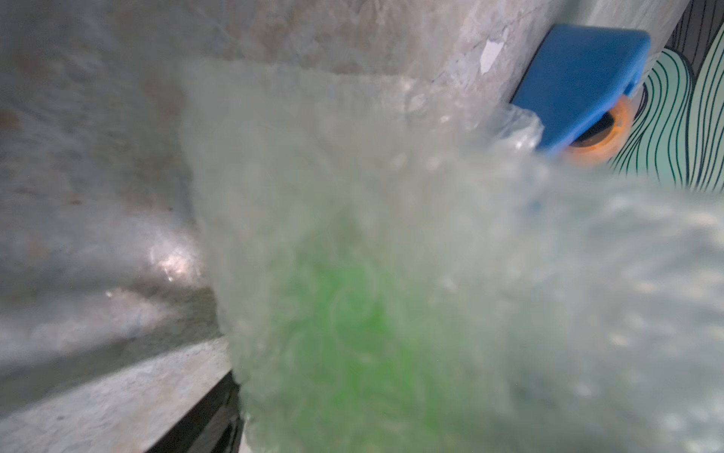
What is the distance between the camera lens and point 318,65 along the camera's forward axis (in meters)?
0.08

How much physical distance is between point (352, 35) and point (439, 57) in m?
0.04

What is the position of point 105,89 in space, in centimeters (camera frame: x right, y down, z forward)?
(-5.4, -2.8, 5.4)

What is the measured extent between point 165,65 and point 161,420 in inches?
4.70

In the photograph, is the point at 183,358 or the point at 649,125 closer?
the point at 183,358

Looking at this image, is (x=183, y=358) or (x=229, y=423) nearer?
(x=229, y=423)

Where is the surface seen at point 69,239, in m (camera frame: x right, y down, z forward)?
(-0.069, 0.002, 0.061)

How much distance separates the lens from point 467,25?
0.356 feet

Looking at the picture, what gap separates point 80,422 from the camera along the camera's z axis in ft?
0.27

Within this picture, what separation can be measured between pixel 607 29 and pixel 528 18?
0.05m

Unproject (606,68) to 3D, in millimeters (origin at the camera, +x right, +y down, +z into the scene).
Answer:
(137, -82, 139)

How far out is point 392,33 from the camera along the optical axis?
0.09 meters

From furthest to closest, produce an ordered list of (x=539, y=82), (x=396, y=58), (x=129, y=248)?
(x=539, y=82)
(x=396, y=58)
(x=129, y=248)

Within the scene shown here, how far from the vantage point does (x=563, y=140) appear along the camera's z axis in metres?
0.15

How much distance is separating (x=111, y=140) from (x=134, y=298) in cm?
4.3

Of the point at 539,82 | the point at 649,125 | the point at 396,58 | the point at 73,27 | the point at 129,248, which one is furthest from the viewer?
the point at 649,125

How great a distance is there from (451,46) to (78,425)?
187mm

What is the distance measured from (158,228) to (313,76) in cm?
6.2

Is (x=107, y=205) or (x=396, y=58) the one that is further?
(x=396, y=58)

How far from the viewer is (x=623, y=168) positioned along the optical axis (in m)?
0.52

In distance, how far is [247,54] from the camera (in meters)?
0.07

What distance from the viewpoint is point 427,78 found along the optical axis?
0.11 meters

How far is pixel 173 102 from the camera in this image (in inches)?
2.42
